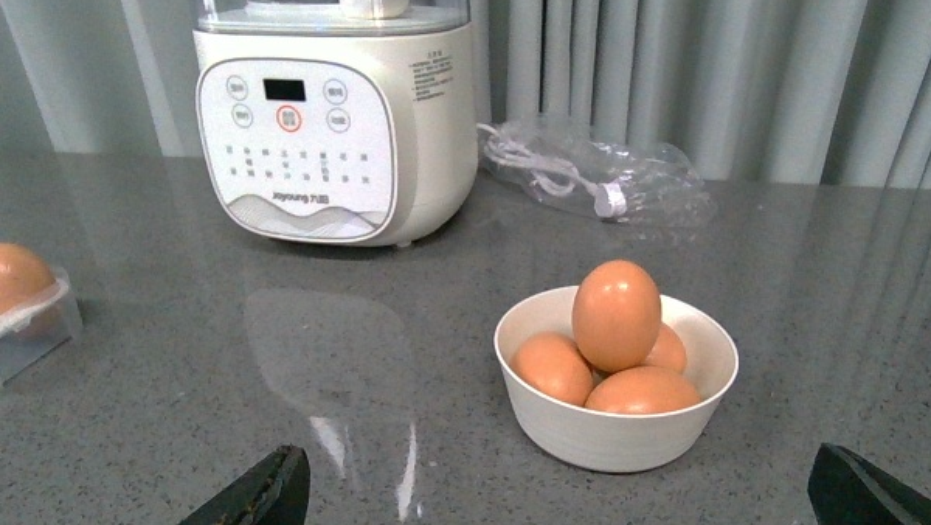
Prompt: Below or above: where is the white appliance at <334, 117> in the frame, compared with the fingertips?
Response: The white appliance at <334, 117> appears above the fingertips in the frame.

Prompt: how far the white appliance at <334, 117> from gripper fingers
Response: About 0.383 m straight-line.

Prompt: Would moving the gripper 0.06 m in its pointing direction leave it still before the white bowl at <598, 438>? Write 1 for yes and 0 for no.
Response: 1

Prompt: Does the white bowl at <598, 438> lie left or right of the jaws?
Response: Easy: right.

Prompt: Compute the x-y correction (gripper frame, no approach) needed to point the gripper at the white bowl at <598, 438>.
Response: It's 0.036 m right and 0.110 m down.

